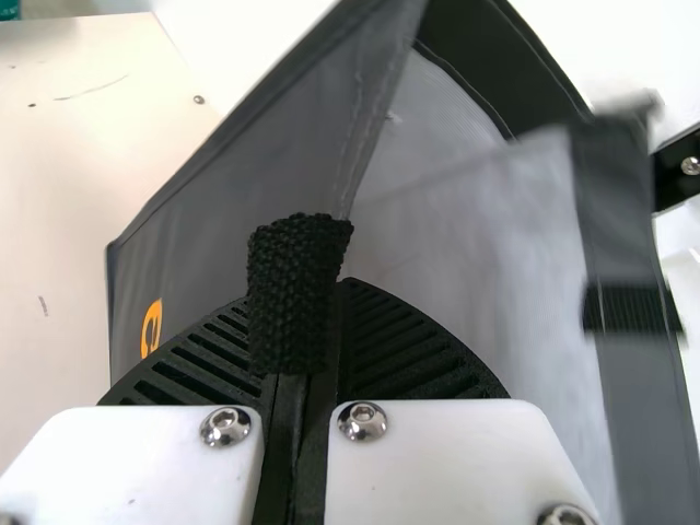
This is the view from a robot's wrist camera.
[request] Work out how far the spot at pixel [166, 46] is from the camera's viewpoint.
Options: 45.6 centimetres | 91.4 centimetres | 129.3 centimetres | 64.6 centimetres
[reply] 64.6 centimetres
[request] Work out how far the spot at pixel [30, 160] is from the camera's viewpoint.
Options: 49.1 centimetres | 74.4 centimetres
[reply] 49.1 centimetres
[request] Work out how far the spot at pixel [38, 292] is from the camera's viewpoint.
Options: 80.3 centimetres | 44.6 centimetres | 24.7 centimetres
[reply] 44.6 centimetres
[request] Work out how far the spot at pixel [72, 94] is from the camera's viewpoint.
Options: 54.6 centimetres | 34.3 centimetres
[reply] 54.6 centimetres
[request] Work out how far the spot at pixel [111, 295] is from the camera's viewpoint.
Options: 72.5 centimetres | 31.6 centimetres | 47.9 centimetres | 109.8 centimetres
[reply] 47.9 centimetres
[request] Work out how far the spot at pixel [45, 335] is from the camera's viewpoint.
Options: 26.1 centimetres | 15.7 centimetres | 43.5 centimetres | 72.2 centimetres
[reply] 43.5 centimetres
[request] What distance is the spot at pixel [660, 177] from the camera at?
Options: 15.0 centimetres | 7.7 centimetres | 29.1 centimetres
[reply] 29.1 centimetres
